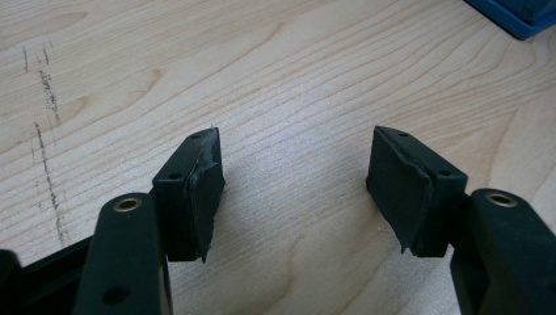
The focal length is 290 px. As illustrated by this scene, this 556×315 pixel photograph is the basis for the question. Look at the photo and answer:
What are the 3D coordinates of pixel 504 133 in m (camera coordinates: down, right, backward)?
(-0.010, 0.095, -0.119)

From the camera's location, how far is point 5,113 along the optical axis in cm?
12.2

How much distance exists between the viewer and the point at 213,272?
0.094 m

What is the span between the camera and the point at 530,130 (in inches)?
4.70

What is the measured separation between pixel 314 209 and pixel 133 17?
5.37 inches

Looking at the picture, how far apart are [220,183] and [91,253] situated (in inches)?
2.02

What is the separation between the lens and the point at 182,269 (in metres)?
0.095

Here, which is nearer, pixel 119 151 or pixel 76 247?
pixel 76 247

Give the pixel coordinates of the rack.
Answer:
[518,13]

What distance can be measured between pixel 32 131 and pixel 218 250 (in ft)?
0.311

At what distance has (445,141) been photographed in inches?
4.61

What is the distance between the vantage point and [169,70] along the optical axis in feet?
0.437

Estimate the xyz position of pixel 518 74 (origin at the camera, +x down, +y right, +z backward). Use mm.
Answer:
(-39, 113, -133)

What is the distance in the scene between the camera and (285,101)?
126 mm

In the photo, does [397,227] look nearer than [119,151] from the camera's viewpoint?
Yes

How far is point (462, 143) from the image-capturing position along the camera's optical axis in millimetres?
117

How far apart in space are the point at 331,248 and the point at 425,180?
46 mm
